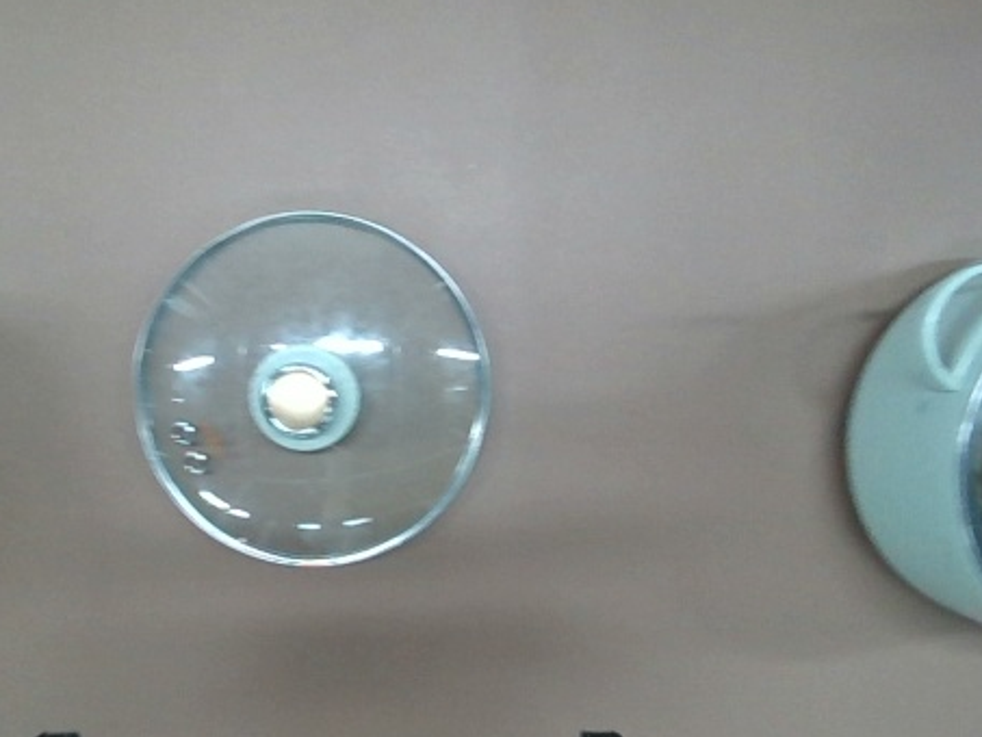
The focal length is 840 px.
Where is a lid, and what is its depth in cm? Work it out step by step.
Pixel: (315, 369)
Opposite edges: (137, 389), (488, 389)
Size in the image = 488 - 137 = 351 px
Physical size ~ 23.9 cm
Distance from the camera = focal length * physical size / size in the image = 840 * 23.9 / 351 = 57.2 cm
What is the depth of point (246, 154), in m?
0.56
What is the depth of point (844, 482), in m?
0.57
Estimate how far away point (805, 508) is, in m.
0.57
